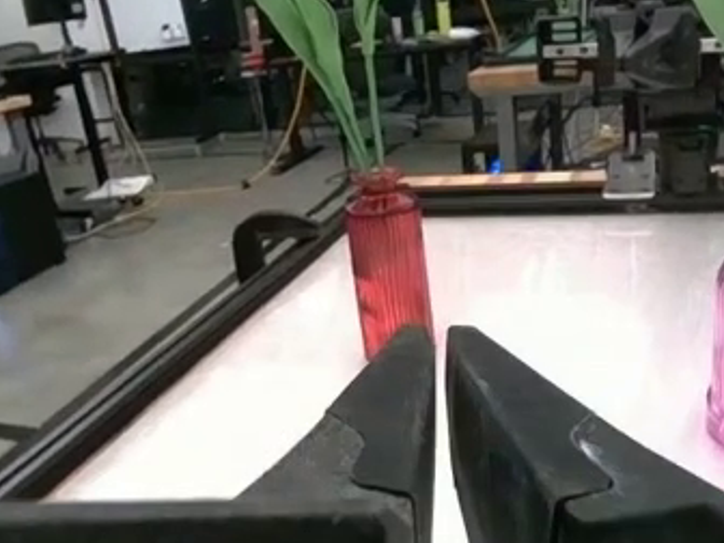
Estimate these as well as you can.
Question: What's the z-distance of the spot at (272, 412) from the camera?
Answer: 467 millimetres

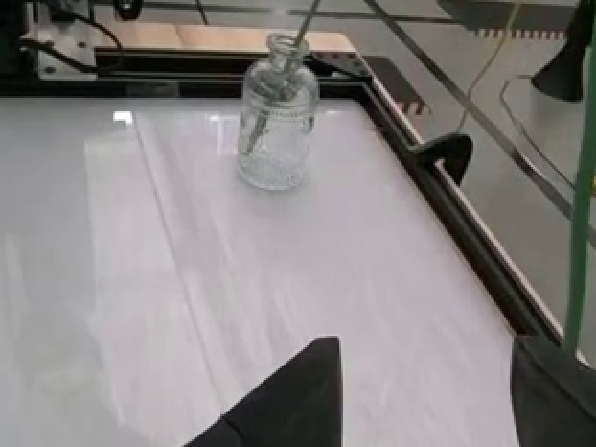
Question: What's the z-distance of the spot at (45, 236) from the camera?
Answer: 495 millimetres

